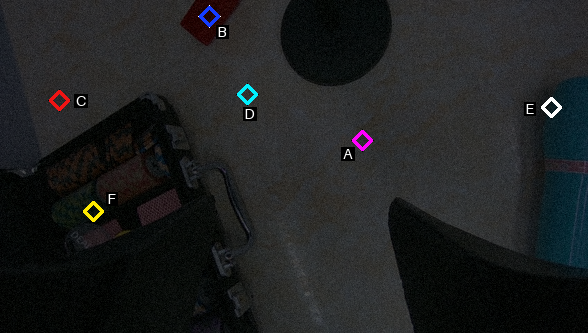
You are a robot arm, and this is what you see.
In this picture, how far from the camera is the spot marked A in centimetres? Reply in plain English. The camera depth at the spot marked A is 29.4 cm.
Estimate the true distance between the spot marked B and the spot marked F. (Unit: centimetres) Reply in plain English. The spot marked B and the spot marked F sit about 25.5 cm from each other.
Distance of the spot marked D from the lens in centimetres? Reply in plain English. The estimated depth of the spot marked D from the camera is 33.0 cm.
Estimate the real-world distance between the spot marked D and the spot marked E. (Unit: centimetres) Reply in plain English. From the spot marked D to the spot marked E it is 27.3 cm.
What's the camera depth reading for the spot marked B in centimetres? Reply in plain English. Along the camera's viewing axis, the spot marked B is 32.3 cm out.
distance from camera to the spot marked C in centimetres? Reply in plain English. The camera's distance to the spot marked C comes out to 41.1 cm.
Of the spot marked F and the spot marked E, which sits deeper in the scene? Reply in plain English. Of the pair the spot marked F and the spot marked E, the one farther out is the spot marked F.
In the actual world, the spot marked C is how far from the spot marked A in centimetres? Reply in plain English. The direct distance between the spot marked C and the spot marked A works out to 41.7 cm.
